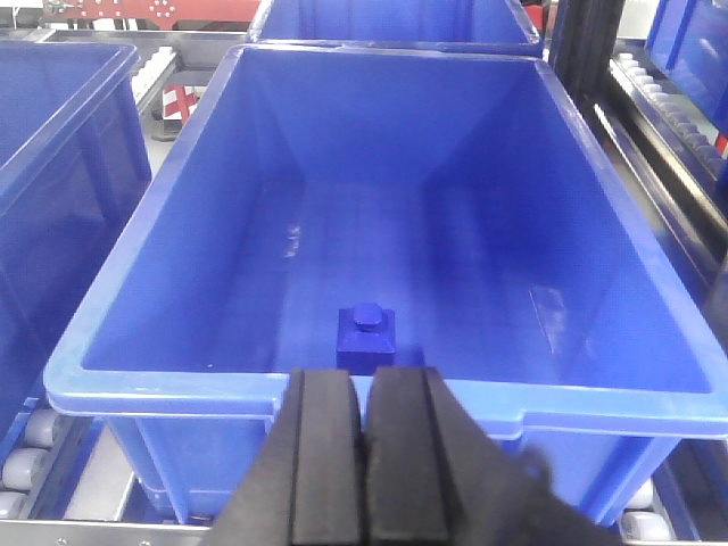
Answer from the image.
deeper of pixel [428, 410] and pixel [294, 155] = pixel [294, 155]
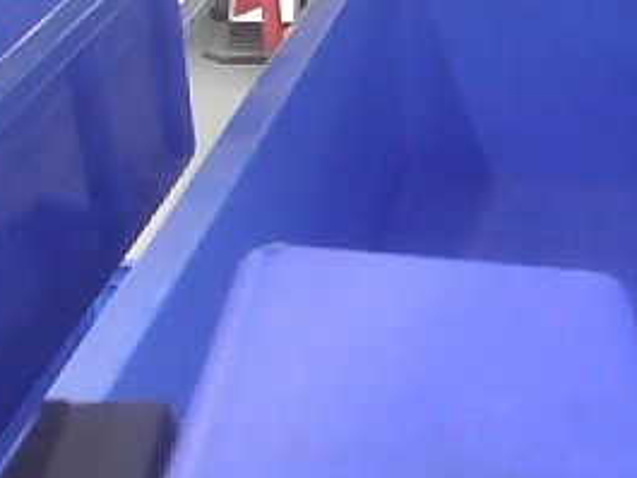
deeper of pixel [395, 380] and pixel [131, 351] = pixel [131, 351]
